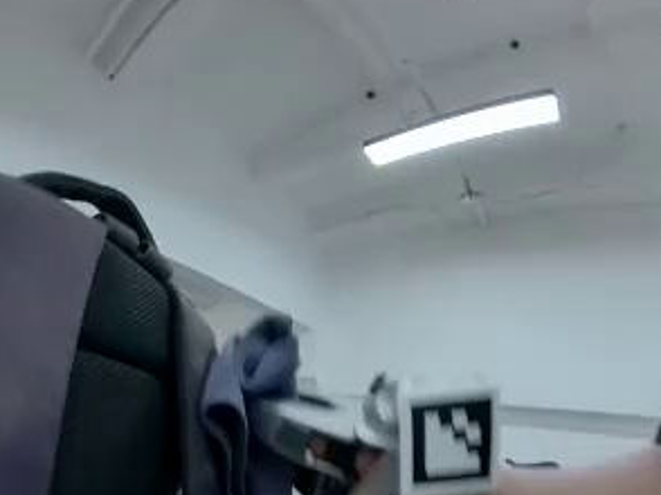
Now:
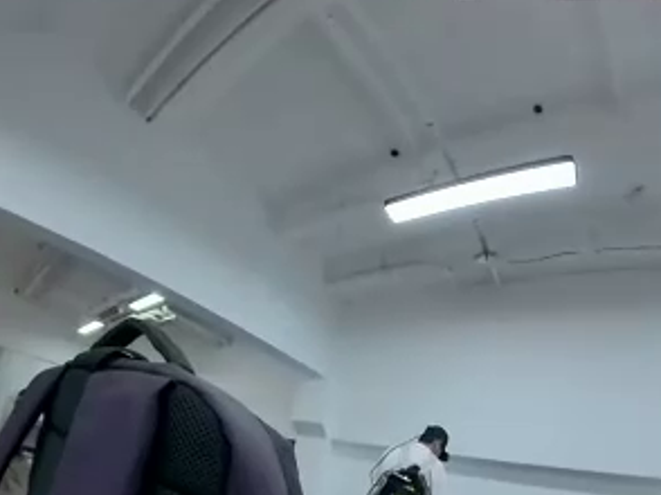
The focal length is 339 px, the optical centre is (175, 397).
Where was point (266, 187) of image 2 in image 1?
[240, 138]
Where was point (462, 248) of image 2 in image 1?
[446, 190]
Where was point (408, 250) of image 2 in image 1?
[391, 195]
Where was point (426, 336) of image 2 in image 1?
[414, 281]
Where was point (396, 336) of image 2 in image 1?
[384, 282]
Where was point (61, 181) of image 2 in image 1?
[26, 147]
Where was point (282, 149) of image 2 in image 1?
[254, 97]
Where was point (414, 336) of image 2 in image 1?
[403, 281]
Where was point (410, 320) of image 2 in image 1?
[397, 266]
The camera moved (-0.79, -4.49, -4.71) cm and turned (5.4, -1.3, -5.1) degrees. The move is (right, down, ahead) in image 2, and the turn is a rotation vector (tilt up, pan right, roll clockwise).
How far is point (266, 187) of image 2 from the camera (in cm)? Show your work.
Match in image 1: (240, 138)
Lens distortion: too large to triangulate
Depth ≈ 273.4 cm
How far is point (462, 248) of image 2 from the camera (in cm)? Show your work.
Match in image 1: (446, 190)
Lens distortion: too large to triangulate
Depth ≈ 240.4 cm
